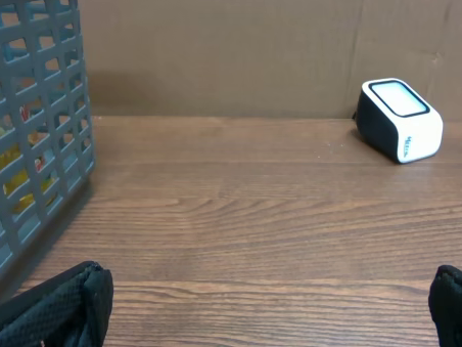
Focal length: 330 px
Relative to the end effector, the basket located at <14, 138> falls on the left.
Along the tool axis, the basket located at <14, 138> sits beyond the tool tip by 16 centimetres.
